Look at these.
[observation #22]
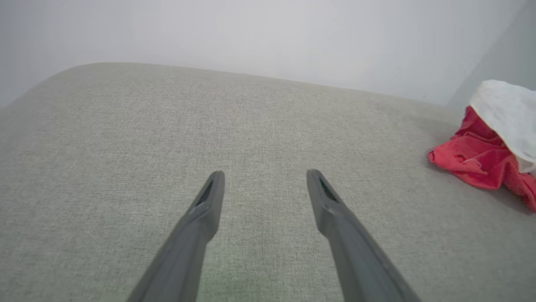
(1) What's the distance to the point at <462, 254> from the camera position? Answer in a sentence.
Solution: Its depth is about 17.9 centimetres.
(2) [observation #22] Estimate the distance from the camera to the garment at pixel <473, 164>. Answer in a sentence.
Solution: Its depth is about 23.4 centimetres.
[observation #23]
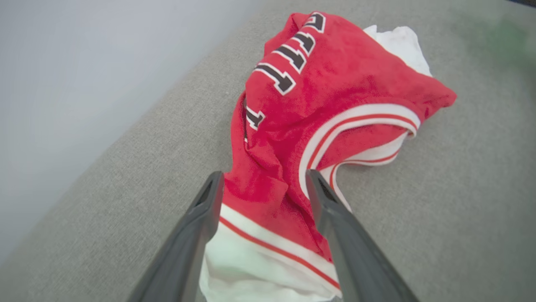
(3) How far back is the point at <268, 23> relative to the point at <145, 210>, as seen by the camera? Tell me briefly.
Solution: 11.2 centimetres more distance.
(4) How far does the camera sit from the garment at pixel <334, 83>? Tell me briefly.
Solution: Close to 17.2 centimetres.
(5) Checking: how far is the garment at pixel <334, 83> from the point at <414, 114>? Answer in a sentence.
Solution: They're about 7.7 centimetres apart.
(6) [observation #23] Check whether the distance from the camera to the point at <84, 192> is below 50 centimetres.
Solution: yes
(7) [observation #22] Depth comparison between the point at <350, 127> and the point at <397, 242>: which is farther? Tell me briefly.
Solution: Looks like the point at <350, 127>.
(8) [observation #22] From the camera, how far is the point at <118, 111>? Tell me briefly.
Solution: Roughly 25.1 centimetres.
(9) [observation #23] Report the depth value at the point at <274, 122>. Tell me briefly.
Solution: Depth: 17.3 centimetres.
